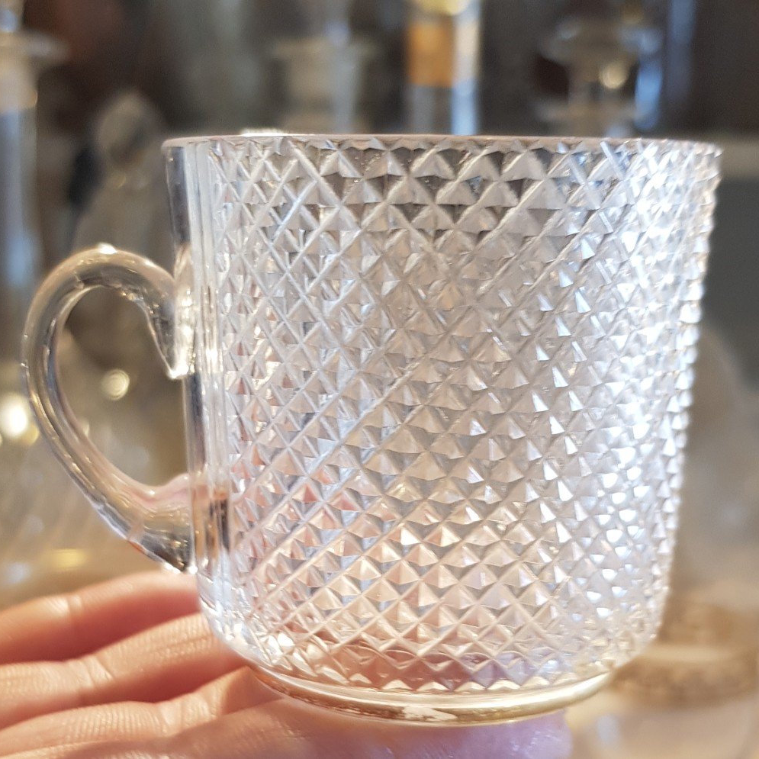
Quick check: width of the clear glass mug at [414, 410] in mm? 84 millimeters
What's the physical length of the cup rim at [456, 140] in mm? 70 millimeters
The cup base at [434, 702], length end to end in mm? 47 millimeters
